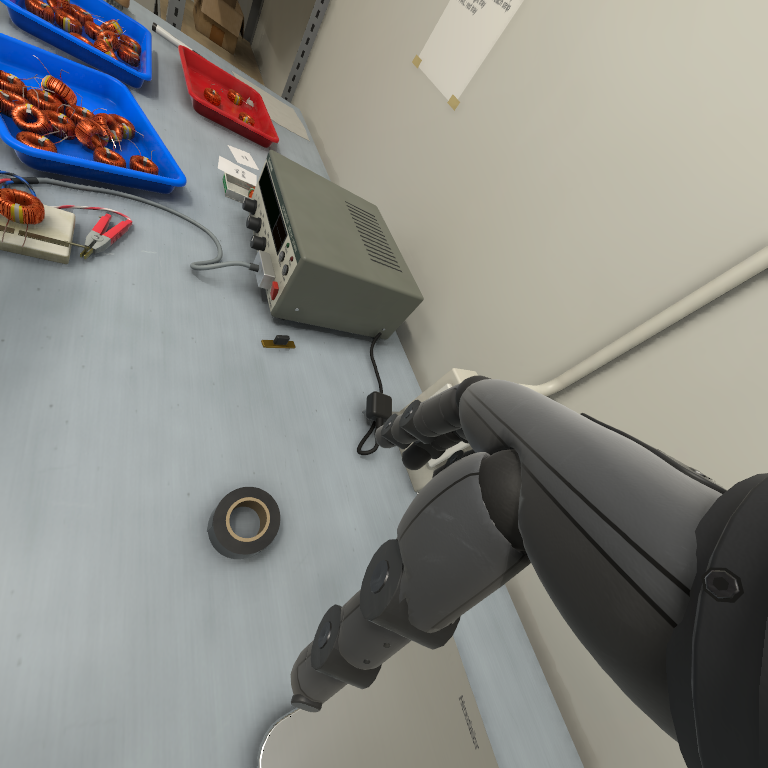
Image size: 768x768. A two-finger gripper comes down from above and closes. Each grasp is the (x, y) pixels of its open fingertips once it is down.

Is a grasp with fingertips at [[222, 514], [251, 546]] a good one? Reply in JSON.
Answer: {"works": false, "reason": "too_narrow"}

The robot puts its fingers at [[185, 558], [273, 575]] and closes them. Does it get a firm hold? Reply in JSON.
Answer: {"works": false, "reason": "slips"}

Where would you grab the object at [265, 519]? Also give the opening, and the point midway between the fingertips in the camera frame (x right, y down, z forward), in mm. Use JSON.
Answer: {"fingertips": [[214, 491], [271, 556]], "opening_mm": 84, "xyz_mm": [-137, 136, 325]}

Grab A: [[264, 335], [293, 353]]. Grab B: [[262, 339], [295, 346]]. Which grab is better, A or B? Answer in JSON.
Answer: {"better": "B", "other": "blocked"}

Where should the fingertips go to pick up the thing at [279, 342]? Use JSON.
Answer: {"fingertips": [[259, 339], [298, 349]]}

